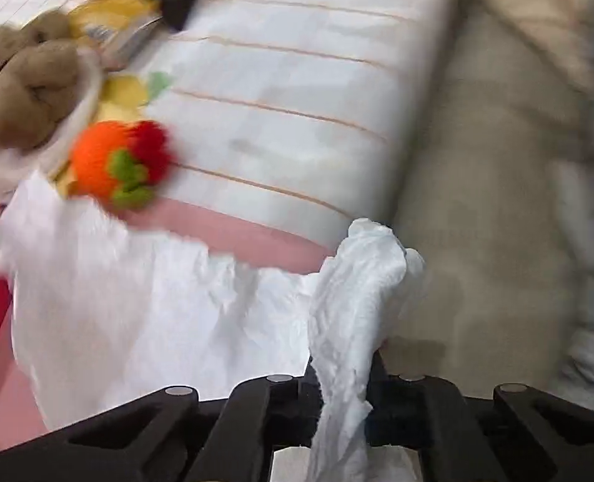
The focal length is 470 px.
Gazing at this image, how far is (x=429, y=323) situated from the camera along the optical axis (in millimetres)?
210

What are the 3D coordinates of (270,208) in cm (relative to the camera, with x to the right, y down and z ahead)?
(-1.2, -1.5, 21.7)

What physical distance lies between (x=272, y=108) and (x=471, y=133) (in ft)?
0.366

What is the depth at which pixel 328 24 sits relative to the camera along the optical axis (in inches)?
10.52

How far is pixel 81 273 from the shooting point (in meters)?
0.192

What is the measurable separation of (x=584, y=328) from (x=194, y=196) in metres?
0.198

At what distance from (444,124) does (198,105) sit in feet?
0.459

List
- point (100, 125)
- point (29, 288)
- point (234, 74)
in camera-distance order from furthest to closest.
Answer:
1. point (234, 74)
2. point (100, 125)
3. point (29, 288)

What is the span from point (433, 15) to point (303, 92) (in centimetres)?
10.4

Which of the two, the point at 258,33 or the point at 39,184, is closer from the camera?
the point at 39,184

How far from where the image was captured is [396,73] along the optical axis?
0.245 metres

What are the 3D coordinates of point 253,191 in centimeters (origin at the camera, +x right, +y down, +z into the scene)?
(-2.1, -2.4, 22.3)

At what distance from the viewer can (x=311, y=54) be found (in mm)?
258

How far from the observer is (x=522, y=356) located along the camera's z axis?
19.2cm

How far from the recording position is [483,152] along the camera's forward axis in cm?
23.8

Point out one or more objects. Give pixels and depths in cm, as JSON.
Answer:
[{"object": "orange ball", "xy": [100, 158], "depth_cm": 21.9}, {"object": "tablecloth", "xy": [298, 80], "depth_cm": 24.9}, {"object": "brown plush", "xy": [17, 87], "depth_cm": 23.7}]

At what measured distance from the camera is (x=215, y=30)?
28.2 cm

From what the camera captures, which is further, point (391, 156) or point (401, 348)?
point (391, 156)
